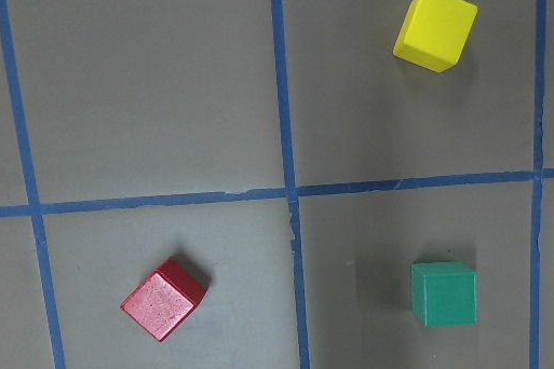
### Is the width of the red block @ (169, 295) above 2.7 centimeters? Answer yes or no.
yes

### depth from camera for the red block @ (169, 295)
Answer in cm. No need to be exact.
44

